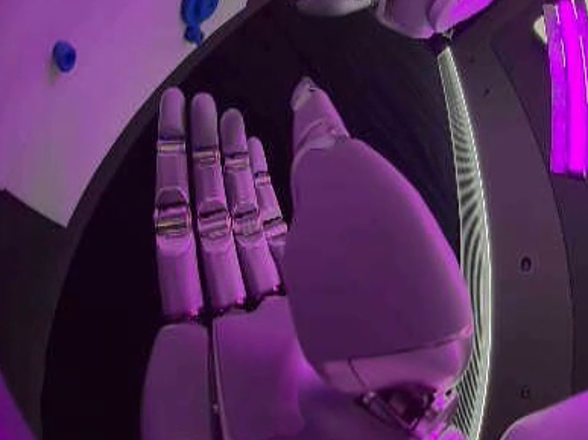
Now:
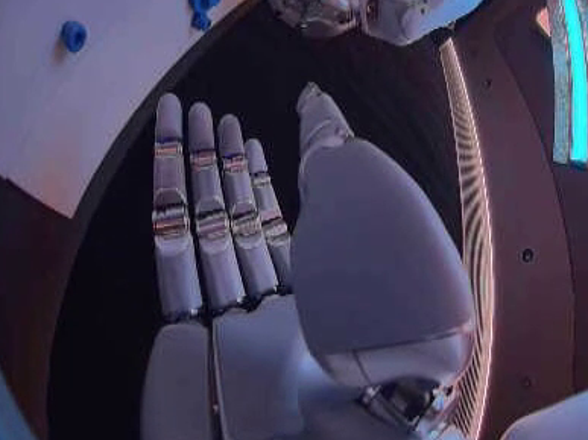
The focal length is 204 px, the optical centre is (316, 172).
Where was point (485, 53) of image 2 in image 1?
[483, 63]
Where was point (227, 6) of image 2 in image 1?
[220, 19]
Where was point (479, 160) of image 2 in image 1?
[477, 169]
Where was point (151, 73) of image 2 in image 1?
[143, 86]
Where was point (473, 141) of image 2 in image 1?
[471, 151]
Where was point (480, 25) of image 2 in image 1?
[478, 34]
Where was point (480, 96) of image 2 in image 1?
[478, 105]
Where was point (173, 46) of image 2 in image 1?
[166, 59]
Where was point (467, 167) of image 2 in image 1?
[465, 177]
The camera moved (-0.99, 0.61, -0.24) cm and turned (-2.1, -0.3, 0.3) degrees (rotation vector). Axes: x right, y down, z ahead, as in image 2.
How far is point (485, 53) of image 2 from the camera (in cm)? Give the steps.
Same point in image 1: (483, 63)
Lens distortion: too large to triangulate
Depth ≈ 147.2 cm
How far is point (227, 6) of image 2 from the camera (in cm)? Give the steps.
Same point in image 1: (220, 19)
Lens distortion: too large to triangulate
Depth ≈ 27.2 cm
